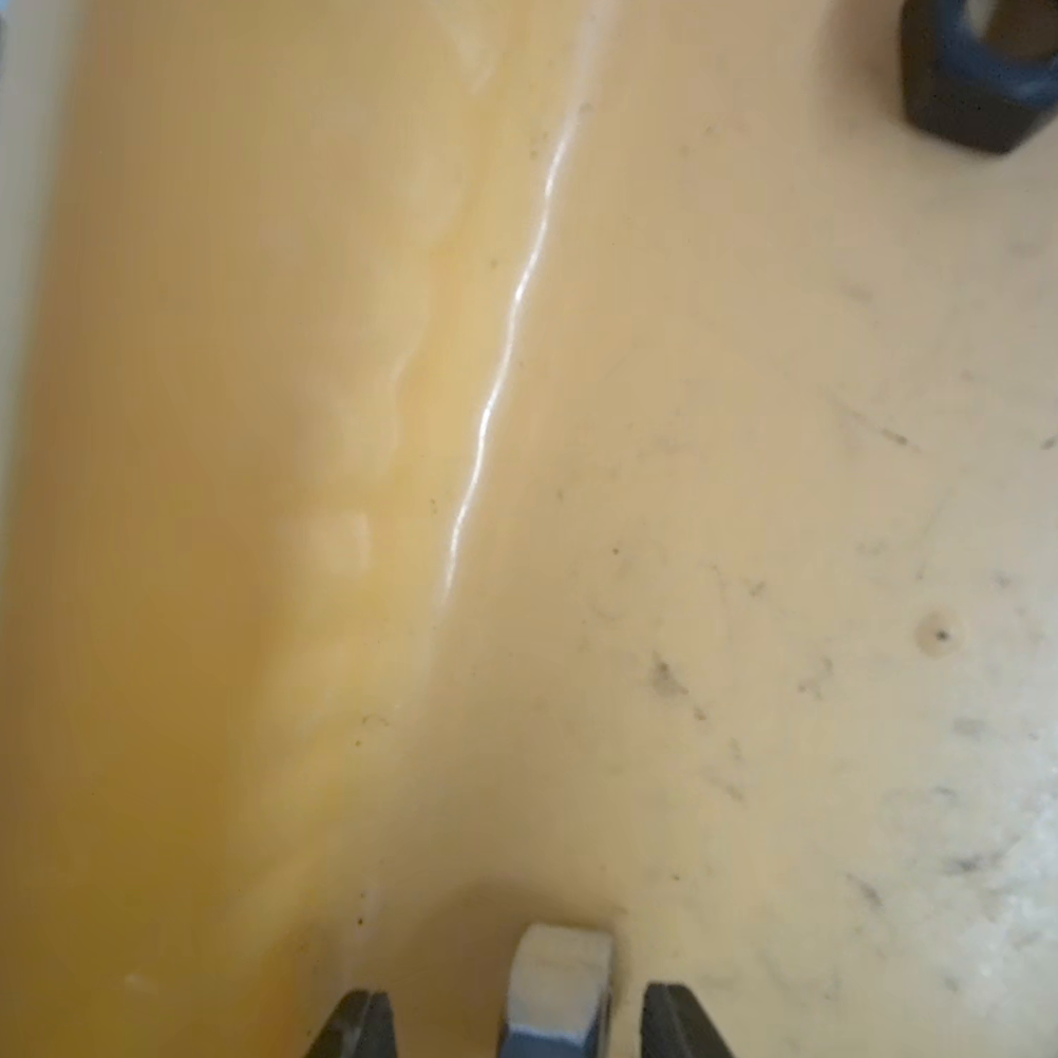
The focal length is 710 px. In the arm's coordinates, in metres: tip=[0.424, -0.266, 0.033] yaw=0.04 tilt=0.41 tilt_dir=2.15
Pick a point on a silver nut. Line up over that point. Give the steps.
Silver nut: at (553, 1036)
Spot straight below the gripper: (495, 993)
Offset right in the picture ≈ 0.008 m
Offset up in the picture ≈ -0.001 m
Picture right, in the arm's axes = (cos(yaw), sin(yaw)) = (cos(0.04), sin(0.04)) = (0.999, 0.040)
Picture up, in the arm's axes = (-sin(yaw), cos(yaw)) = (-0.040, 0.999)
Move = offset right × picture right + offset up × picture up = 0.008 × (0.999, 0.040) + (-0.001) × (-0.040, 0.999) = (0.008, -0.001) m
Goal = tip + move = (0.424, -0.266) + (0.008, -0.001) = (0.432, -0.267) m
Distance to move = √(0.008² + (-0.001)²) = 0.008 m
Lined up before the move (within 0.02 m)? 0.008 < 0.02, so yes
